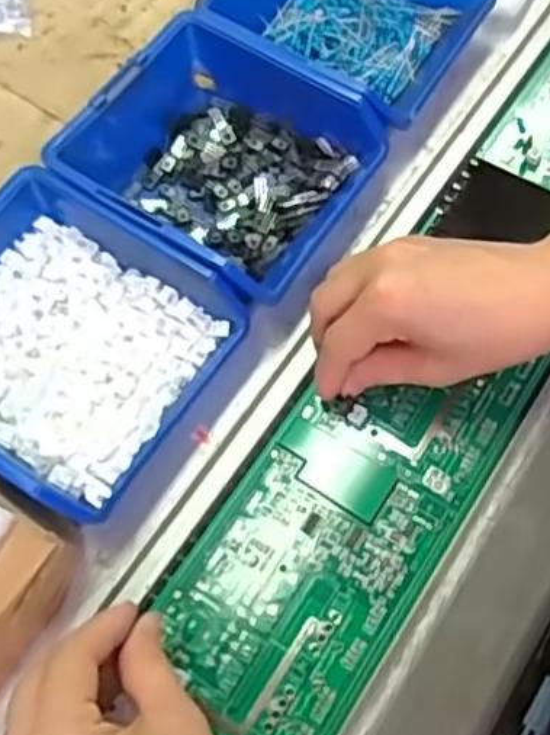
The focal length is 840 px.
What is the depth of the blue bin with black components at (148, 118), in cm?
43.1
